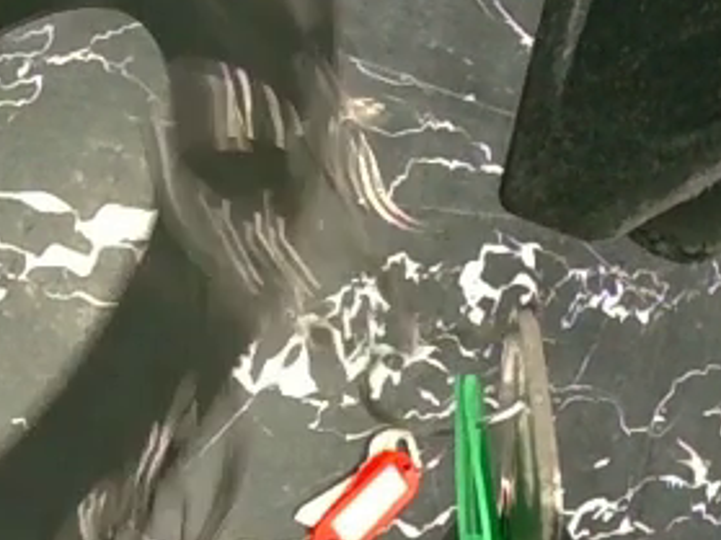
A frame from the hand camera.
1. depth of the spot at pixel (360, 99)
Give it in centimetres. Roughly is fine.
It's about 38cm away.
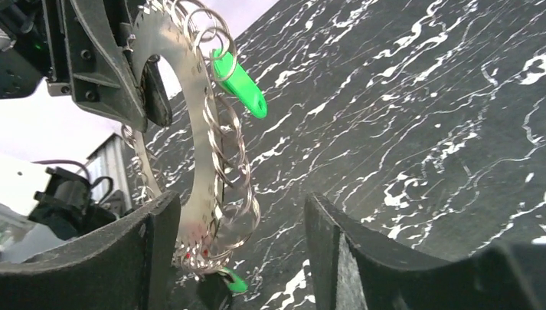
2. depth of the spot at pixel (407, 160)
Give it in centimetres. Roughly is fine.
It's about 37cm away.
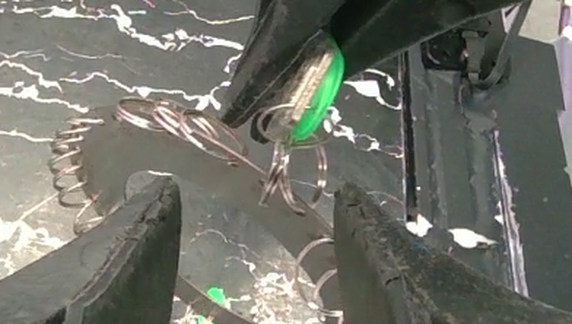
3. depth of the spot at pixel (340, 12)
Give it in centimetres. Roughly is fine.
It's about 15cm away.
